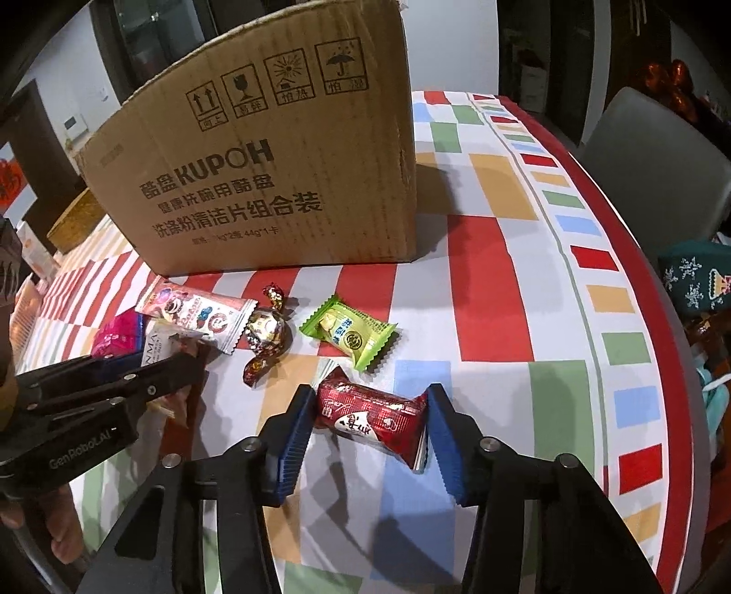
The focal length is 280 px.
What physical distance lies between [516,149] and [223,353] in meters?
0.353

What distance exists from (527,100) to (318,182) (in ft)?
11.785

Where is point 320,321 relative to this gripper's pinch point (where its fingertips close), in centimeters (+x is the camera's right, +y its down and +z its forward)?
(-2.7, -3.3, 1.7)

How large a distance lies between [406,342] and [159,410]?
15.4cm

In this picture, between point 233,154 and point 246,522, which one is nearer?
point 246,522

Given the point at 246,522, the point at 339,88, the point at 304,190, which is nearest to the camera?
the point at 246,522

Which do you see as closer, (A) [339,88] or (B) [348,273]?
(A) [339,88]

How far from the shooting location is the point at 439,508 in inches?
3.93

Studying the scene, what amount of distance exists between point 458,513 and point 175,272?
266mm

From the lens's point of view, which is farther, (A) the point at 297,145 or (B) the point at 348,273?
(B) the point at 348,273

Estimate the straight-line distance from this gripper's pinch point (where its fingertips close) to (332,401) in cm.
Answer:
2.2

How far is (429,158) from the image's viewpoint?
9.89 inches

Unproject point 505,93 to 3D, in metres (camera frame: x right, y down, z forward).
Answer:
(1.532, -2.493, 2.167)

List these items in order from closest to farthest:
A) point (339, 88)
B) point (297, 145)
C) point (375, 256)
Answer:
point (339, 88), point (297, 145), point (375, 256)

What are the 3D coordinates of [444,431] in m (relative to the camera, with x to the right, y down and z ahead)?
(0.026, 0.040, 0.089)

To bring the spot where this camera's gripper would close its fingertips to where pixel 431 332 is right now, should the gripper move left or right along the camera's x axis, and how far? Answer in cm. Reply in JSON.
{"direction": "right", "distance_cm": 3.2}

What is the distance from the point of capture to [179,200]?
13.4 centimetres

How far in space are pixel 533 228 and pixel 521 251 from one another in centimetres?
3.2

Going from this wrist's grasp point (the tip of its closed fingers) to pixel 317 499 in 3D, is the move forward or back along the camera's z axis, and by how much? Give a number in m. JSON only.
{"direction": "back", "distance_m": 0.020}

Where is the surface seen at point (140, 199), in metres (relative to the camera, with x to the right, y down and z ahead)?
(-0.153, -0.077, 0.130)

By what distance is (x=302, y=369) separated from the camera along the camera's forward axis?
0.147 metres

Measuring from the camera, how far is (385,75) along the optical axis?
78 millimetres

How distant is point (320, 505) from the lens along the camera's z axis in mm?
107

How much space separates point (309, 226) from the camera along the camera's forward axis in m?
0.152

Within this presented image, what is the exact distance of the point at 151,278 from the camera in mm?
219

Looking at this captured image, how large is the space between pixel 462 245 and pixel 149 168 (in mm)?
208

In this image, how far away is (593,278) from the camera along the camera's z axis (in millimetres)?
149
